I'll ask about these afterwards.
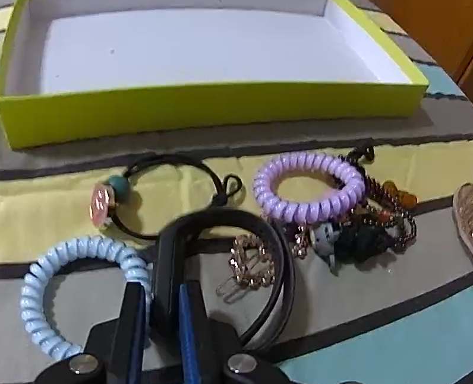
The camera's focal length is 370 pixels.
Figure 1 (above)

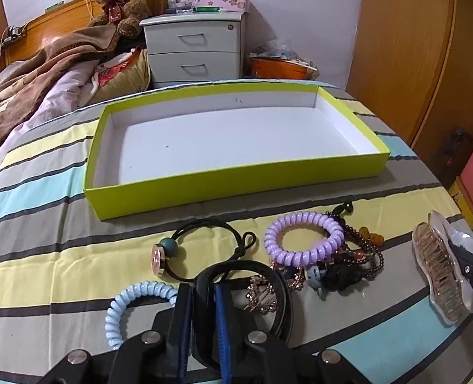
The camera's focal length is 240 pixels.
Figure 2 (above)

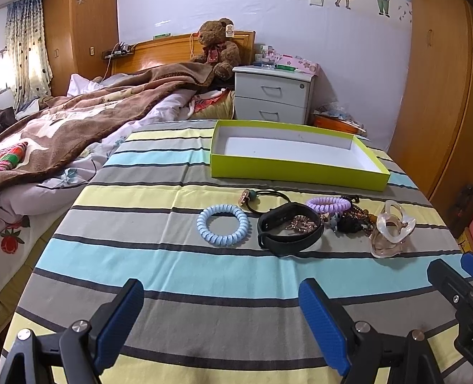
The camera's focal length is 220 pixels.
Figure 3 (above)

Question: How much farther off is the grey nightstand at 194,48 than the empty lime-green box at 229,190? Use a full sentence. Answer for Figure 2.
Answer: Compared with the empty lime-green box at 229,190, the grey nightstand at 194,48 is farther from the lens by 0.662 metres.

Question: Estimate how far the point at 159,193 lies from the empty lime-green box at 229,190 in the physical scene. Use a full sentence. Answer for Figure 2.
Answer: The vector from the empty lime-green box at 229,190 to the point at 159,193 has a length of 0.052 metres.

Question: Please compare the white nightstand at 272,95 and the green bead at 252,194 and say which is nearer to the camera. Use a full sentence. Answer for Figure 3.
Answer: When the white nightstand at 272,95 and the green bead at 252,194 are compared by distance to the camera, the closer is the green bead.

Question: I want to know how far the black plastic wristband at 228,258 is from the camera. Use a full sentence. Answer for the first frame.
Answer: The black plastic wristband at 228,258 has a depth from the camera of 0.156 metres.

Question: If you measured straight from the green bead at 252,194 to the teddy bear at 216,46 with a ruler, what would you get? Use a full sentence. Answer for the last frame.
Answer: The Euclidean distance from the green bead at 252,194 to the teddy bear at 216,46 measures 1.251 metres.

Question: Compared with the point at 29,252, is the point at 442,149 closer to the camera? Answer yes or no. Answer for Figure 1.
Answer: No

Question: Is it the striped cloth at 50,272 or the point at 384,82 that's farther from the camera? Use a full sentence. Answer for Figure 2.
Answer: Seen from the camera, of the striped cloth at 50,272 and the point at 384,82 the further one is the point at 384,82.

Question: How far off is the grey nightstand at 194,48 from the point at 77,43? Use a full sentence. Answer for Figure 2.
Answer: The actual distance between the point at 77,43 and the grey nightstand at 194,48 is close to 0.509 metres.

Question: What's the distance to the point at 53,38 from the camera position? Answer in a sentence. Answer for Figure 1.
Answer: The camera's distance to the point at 53,38 comes out to 0.222 metres.

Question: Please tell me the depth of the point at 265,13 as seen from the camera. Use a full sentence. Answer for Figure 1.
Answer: The point at 265,13 has a depth from the camera of 0.302 metres.

